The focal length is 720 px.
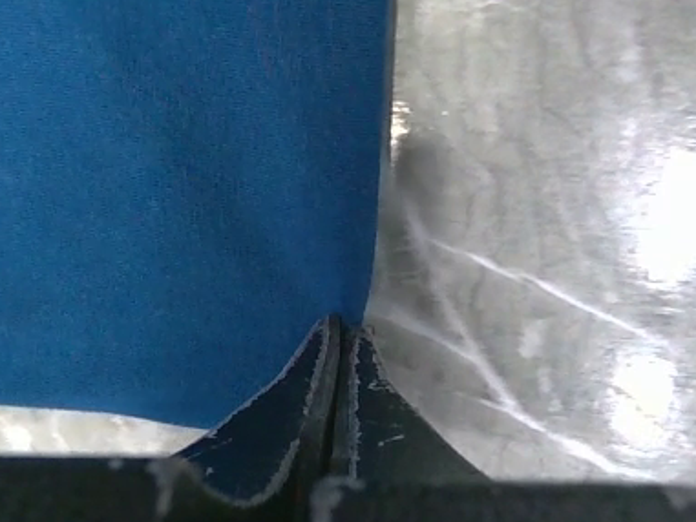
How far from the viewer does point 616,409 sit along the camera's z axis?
0.155m

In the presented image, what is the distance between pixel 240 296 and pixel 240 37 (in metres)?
0.056

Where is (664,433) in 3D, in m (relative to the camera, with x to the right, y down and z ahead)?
(0.070, 0.038, 0.154)

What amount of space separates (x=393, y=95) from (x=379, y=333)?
0.171ft

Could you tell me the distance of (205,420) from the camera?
0.566 feet

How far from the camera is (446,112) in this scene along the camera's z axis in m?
0.147

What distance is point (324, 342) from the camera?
0.133 meters

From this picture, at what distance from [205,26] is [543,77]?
70 millimetres

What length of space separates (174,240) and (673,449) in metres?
0.120

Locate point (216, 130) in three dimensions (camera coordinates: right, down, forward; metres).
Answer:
(-0.028, -0.028, 0.154)

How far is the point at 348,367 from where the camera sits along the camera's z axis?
0.389 feet

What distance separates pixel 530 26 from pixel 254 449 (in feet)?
0.329

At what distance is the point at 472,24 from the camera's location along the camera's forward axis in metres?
0.142

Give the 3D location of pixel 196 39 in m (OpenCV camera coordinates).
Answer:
(-0.031, -0.046, 0.150)

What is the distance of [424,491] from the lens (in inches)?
1.30

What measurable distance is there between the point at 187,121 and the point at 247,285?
3.8 centimetres

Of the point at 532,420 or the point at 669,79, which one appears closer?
the point at 669,79

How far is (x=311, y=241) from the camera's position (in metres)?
0.157

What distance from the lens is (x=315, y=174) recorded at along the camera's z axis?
15.3 cm

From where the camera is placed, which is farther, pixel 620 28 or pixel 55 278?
pixel 55 278
